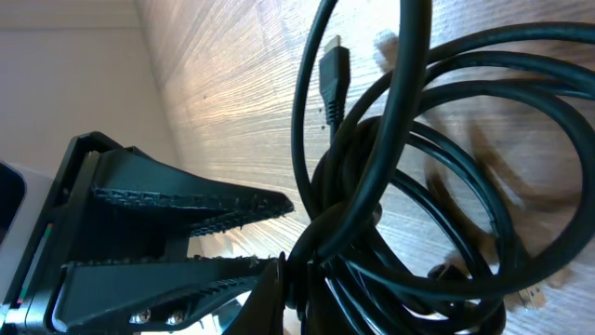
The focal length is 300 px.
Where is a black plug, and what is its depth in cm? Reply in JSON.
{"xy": [333, 65], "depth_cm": 16.5}
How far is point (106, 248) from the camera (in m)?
0.127
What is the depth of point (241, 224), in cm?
14.2
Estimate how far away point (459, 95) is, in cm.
13.6
